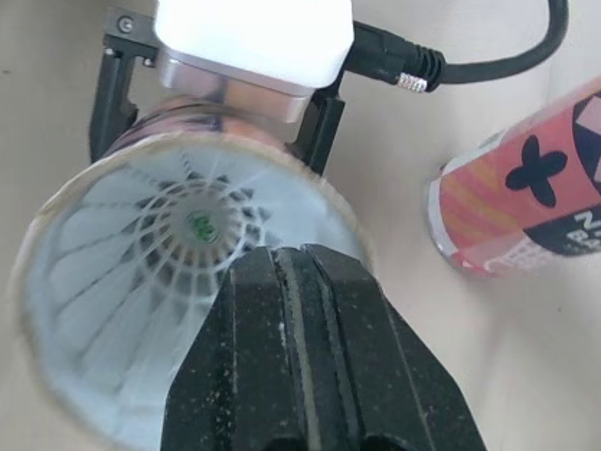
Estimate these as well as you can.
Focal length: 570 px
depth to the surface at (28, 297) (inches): 4.3
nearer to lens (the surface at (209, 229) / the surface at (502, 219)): surface at (209, 229)
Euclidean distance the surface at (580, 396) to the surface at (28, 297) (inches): 12.1
